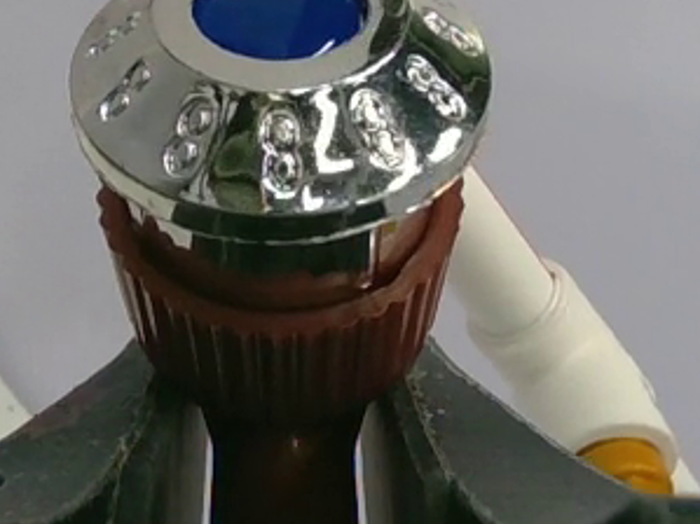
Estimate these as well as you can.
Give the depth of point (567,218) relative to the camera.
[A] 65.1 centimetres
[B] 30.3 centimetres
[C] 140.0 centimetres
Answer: A
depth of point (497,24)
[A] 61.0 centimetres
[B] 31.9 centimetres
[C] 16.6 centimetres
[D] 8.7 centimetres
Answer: A
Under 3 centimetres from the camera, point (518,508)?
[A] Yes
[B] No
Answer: B
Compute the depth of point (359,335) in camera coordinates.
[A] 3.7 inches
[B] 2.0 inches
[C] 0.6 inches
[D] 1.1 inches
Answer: A
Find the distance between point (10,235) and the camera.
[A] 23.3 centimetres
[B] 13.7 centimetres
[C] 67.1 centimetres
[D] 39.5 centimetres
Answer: C
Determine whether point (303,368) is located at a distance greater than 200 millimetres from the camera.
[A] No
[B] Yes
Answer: A
